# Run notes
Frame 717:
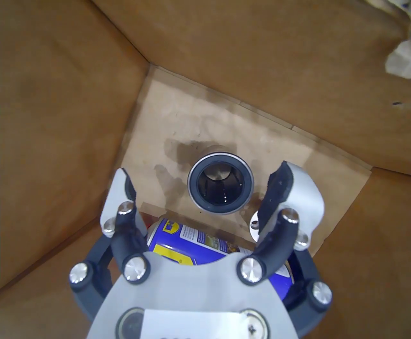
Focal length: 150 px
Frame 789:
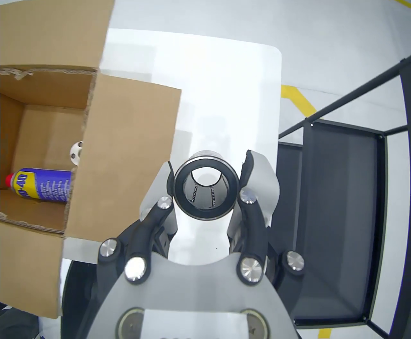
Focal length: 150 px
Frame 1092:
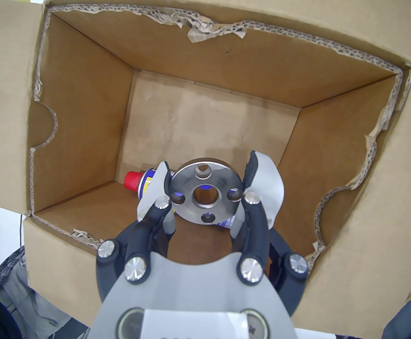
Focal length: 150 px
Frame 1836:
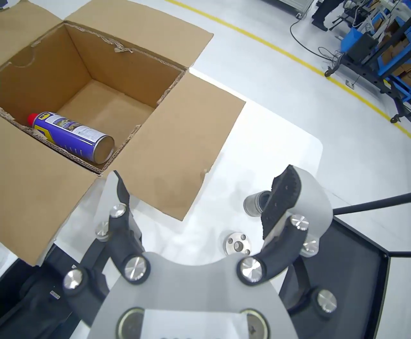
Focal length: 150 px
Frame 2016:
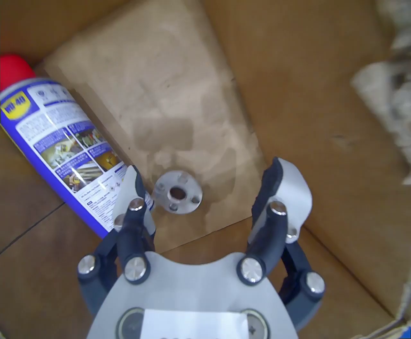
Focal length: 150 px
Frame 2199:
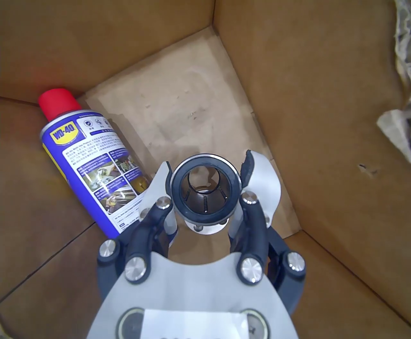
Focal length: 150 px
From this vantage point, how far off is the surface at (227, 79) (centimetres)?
18.3 cm

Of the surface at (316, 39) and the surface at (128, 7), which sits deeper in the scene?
the surface at (128, 7)

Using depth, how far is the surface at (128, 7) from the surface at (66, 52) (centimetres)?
6.3 cm

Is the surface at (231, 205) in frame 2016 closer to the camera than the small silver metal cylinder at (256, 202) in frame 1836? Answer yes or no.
yes

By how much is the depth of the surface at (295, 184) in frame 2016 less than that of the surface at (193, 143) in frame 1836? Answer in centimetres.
15.0 cm

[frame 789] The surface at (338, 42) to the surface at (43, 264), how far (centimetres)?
201.0 cm

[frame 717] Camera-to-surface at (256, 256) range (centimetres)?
5.8 cm

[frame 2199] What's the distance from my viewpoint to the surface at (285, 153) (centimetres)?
16.2 cm

